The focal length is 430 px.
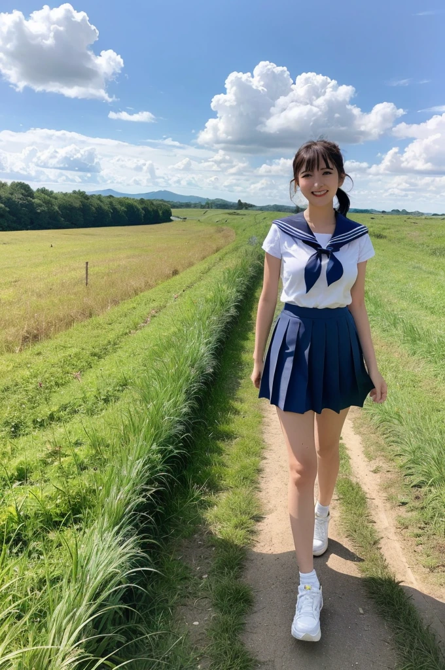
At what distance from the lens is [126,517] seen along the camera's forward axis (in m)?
2.55

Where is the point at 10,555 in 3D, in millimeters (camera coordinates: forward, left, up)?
(2611, 1291, -1343)

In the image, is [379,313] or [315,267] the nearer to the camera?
[315,267]

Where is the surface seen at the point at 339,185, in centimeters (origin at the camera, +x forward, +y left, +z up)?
(239, -65, 84)

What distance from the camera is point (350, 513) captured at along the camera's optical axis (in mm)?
3260

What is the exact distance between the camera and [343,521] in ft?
10.5

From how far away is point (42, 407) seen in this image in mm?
5695

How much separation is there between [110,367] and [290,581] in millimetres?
5044

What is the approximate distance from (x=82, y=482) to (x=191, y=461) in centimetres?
123

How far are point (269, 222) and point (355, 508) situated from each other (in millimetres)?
51056

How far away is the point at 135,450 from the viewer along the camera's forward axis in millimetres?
3199

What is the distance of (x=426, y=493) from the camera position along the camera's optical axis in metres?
3.36

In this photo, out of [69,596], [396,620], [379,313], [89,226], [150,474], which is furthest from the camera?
[89,226]

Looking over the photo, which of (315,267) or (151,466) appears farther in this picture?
(151,466)

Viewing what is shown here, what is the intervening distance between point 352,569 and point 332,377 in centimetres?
132

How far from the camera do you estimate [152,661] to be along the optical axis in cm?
208

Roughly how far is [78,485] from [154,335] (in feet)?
16.9

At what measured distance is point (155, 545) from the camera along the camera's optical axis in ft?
9.69

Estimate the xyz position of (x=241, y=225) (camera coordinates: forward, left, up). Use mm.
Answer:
(56125, -2444, 14366)

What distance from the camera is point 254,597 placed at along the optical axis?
2.52m

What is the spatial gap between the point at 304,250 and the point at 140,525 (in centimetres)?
197

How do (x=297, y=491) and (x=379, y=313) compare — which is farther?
(x=379, y=313)

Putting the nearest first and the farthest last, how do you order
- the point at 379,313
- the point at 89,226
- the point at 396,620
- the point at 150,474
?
the point at 396,620
the point at 150,474
the point at 379,313
the point at 89,226
